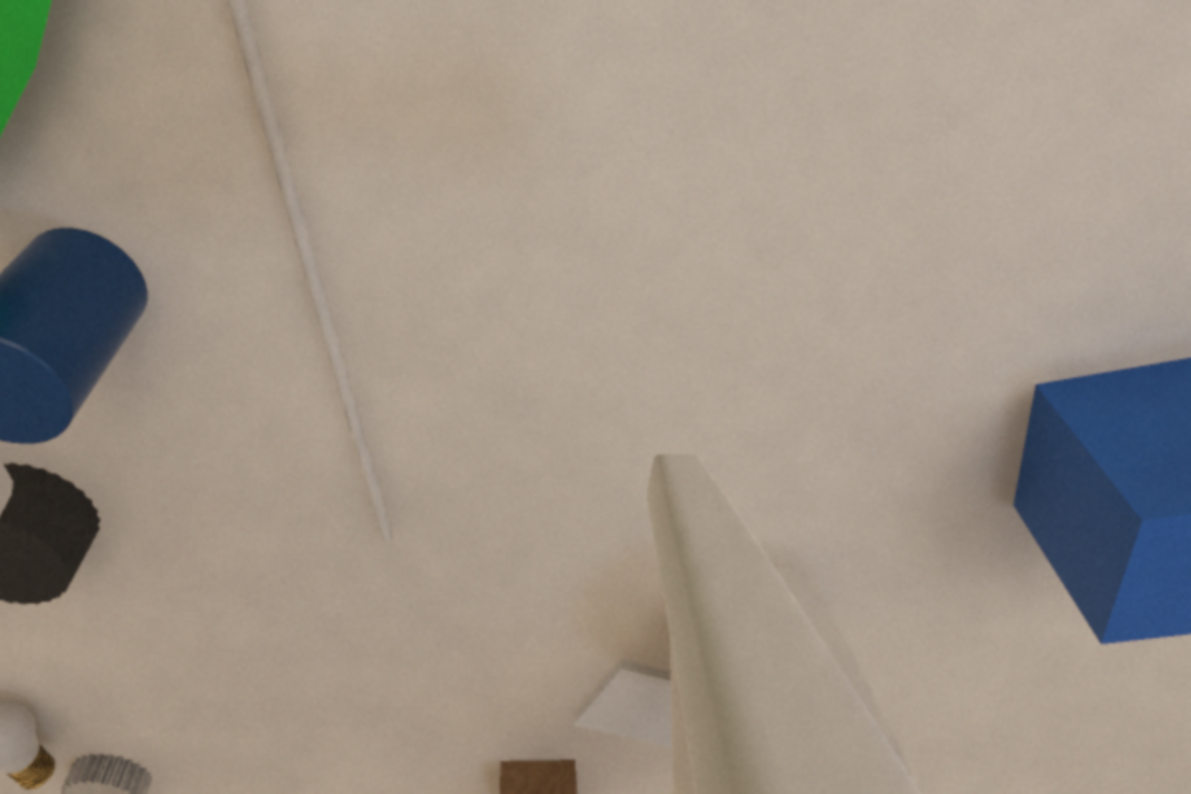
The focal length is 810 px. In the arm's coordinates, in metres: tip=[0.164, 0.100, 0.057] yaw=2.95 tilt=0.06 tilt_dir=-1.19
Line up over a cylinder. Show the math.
Cylinder: pixel (37, 338)
Spot straight below the gripper: (407, 174)
Error right in the image ~ -0.078 m
Error up in the image ~ -0.021 m
Image right, in the arm's axes = (cos(yaw), sin(yaw)) = (cos(2.95), sin(2.95)) = (-0.982, 0.190)
Image up, in the arm's axes = (-sin(yaw), cos(yaw)) = (-0.190, -0.982)
Move = error right * image right + error up * image up = -0.078 * (-0.982, 0.190) + (-0.021) * (-0.190, -0.982) = (0.081, 0.006) m
Goal = tip + move = (0.164, 0.100) + (0.081, 0.006) = (0.245, 0.106) m
Length of the move = sqrt(0.081**2 + 0.006**2) = 0.081 m
Lined up already (within 0.02 m)? 0.081 >= 0.02, so no
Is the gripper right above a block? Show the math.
Block: pixel (1115, 495)
Spot straight below the gripper: (407, 174)
Error right in the image ~ 0.179 m
Error up in the image ~ -0.059 m
Image right, in the arm's axes = (cos(yaw), sin(yaw)) = (cos(2.95), sin(2.95)) = (-0.982, 0.190)
Image up, in the arm's axes = (-sin(yaw), cos(yaw)) = (-0.190, -0.982)
Move = error right * image right + error up * image up = 0.179 * (-0.982, 0.190) + (-0.059) * (-0.190, -0.982) = (-0.165, 0.092) m
Goal = tip + move = (0.164, 0.100) + (-0.165, 0.092) = (-0.001, 0.192) m
Length of the move = sqrt((-0.165)**2 + 0.092**2) = 0.189 m
Lined up (within 0.02 m)? 0.189 >= 0.02, so no
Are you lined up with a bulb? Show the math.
Bulb: pixel (7, 743)
Spot straight below the gripper: (407, 174)
Error right in the image ~ -0.181 m
Error up in the image ~ -0.255 m
Image right, in the arm's axes = (cos(yaw), sin(yaw)) = (cos(2.95), sin(2.95)) = (-0.982, 0.190)
Image up, in the arm's axes = (-sin(yaw), cos(yaw)) = (-0.190, -0.982)
Move = error right * image right + error up * image up = -0.181 * (-0.982, 0.190) + (-0.255) * (-0.190, -0.982) = (0.226, 0.216) m
Goal = tip + move = (0.164, 0.100) + (0.226, 0.216) = (0.390, 0.316) m
Length of the move = sqrt(0.226**2 + 0.216**2) = 0.313 m
Lined up (within 0.02 m)? 0.313 >= 0.02, so no
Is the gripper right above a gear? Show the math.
Gear: pixel (106, 776)
Spot straight below the gripper: (407, 174)
Error right in the image ~ -0.157 m
Error up in the image ~ -0.307 m
Image right, in the arm's axes = (cos(yaw), sin(yaw)) = (cos(2.95), sin(2.95)) = (-0.982, 0.190)
Image up, in the arm's axes = (-sin(yaw), cos(yaw)) = (-0.190, -0.982)
Move = error right * image right + error up * image up = -0.157 * (-0.982, 0.190) + (-0.307) * (-0.190, -0.982) = (0.213, 0.272) m
Goal = tip + move = (0.164, 0.100) + (0.213, 0.272) = (0.377, 0.372) m
Length of the move = sqrt(0.213**2 + 0.272**2) = 0.345 m
Lined up (within 0.02 m)? 0.345 >= 0.02, so no
